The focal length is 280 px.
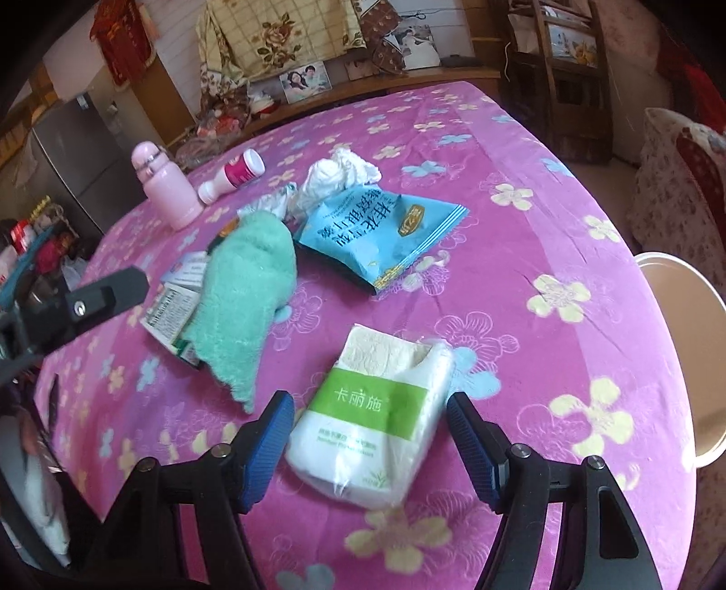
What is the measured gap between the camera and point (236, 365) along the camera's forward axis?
133 mm

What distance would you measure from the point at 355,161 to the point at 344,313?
118 millimetres

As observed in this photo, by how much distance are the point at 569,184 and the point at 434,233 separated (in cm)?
17.0

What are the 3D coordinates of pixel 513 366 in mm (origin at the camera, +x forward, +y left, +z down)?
(124, -72, 23)

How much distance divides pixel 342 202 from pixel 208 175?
0.584 meters

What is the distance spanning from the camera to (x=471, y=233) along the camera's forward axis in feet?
0.590

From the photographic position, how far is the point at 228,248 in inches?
5.94

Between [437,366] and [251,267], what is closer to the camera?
[437,366]

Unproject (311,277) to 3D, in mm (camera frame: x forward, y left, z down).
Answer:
(198, 41, -31)

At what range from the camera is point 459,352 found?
0.447 feet

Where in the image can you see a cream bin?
(685, 354)

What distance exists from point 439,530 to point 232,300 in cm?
15.0

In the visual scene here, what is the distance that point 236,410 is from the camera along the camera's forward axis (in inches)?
6.05

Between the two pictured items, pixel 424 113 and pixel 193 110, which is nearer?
pixel 424 113

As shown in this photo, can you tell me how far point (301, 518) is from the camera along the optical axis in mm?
109

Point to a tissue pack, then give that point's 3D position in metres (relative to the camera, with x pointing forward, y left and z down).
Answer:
(372, 422), at (0.112, -0.002, 0.043)

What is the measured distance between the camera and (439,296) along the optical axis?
15.8 cm

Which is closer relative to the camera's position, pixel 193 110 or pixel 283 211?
pixel 283 211

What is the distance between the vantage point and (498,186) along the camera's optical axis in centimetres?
20.2
